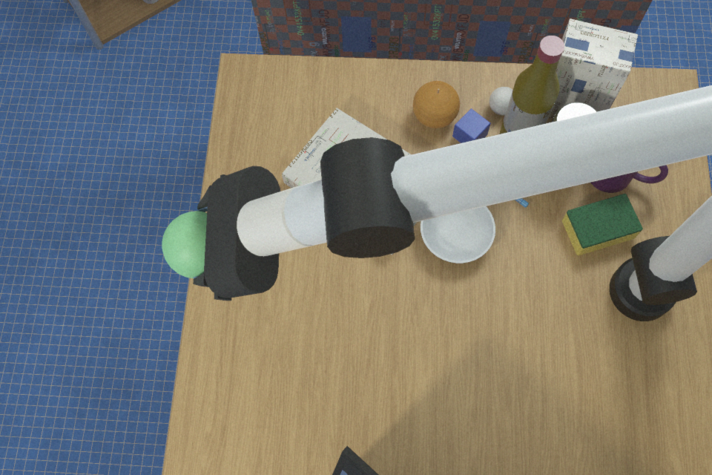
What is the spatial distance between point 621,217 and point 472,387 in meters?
0.318

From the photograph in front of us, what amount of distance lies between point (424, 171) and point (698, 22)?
1.886 metres

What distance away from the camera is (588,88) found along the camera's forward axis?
1079 mm

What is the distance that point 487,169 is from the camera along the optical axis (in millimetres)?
558

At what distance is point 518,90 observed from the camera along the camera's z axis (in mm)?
1033

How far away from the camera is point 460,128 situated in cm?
113.2

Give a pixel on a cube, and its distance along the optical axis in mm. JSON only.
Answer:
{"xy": [471, 128], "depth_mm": 1132}

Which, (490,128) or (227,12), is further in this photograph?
(227,12)

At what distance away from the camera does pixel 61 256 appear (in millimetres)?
1918

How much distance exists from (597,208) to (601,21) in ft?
1.990

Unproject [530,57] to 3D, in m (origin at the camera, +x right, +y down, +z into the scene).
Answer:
(0.375, -0.387, 1.652)

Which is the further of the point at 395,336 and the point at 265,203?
the point at 395,336

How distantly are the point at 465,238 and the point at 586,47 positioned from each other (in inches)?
12.08

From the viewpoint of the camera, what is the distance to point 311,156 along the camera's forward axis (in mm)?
1127

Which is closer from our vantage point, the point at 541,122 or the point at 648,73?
the point at 541,122

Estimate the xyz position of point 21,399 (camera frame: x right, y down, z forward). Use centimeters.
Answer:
(-78.1, 37.8, 179.1)

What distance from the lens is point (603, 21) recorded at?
1.524 m

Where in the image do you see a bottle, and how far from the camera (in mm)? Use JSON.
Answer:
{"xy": [535, 89], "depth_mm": 1010}

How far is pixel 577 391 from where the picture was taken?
1027mm
